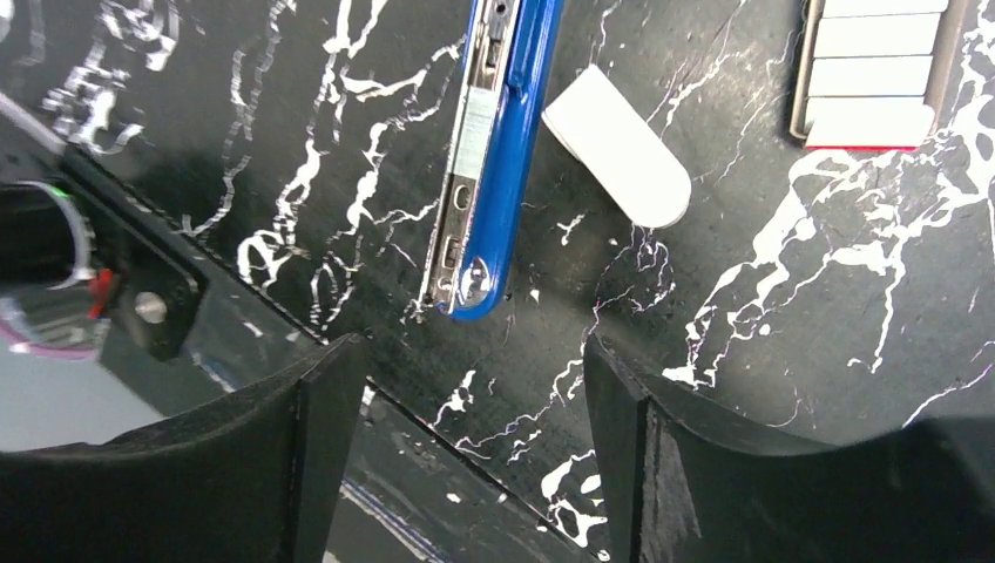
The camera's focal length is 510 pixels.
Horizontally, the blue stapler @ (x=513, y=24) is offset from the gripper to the right.
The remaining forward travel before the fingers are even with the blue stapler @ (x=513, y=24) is 4.2 inches.
